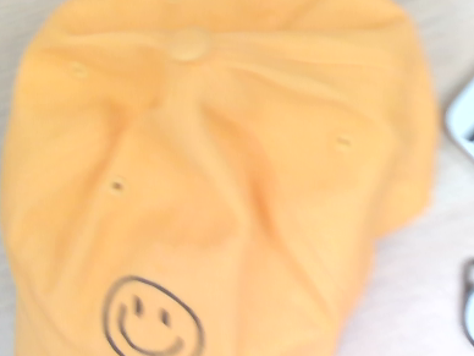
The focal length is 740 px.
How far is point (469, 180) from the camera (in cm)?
34.7
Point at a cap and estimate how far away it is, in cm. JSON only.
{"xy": [222, 130], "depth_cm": 26.8}
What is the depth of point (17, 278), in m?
0.284
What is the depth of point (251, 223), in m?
0.266
